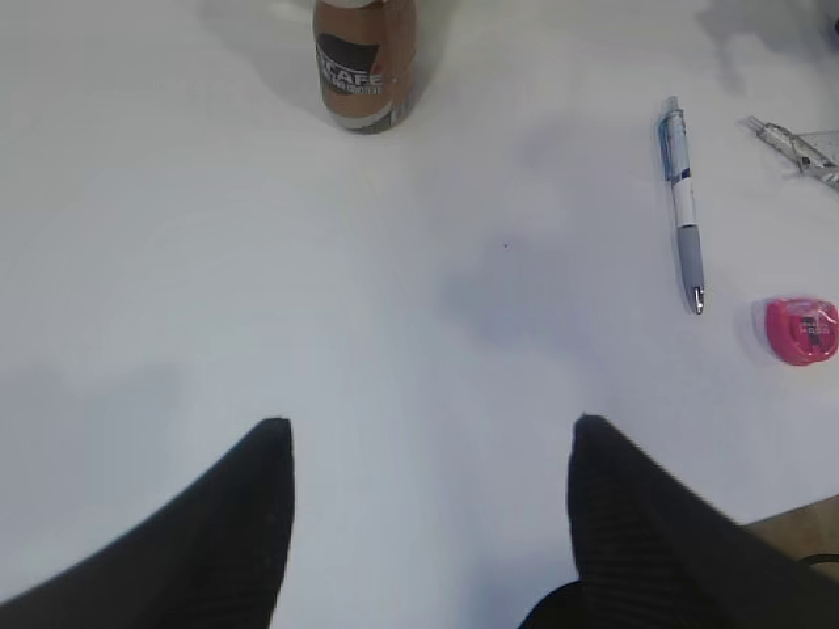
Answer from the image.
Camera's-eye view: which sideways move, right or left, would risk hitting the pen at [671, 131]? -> Right
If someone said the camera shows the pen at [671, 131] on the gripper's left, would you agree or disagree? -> Disagree
